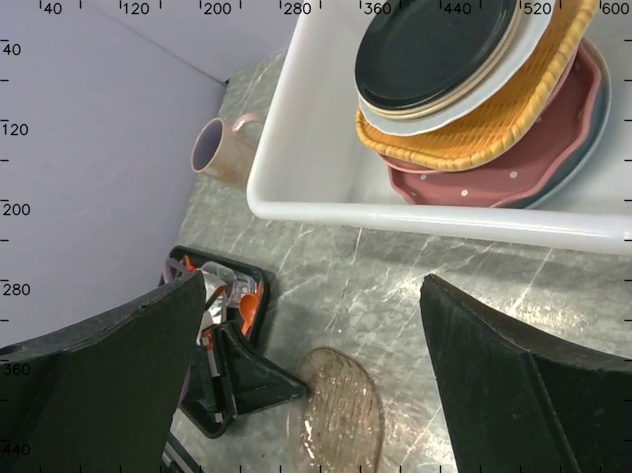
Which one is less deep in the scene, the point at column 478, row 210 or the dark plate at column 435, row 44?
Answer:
point at column 478, row 210
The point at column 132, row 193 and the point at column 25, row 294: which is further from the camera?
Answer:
point at column 132, row 193
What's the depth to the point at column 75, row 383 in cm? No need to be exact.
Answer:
7
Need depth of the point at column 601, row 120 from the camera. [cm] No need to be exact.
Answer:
30
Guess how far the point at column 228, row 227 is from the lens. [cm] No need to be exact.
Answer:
69
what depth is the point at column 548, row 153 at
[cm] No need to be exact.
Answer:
31
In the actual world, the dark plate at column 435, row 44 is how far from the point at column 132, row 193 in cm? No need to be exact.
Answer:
68
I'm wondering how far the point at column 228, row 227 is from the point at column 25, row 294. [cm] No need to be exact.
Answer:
38
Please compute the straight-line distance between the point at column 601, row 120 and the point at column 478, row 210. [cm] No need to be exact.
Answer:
16
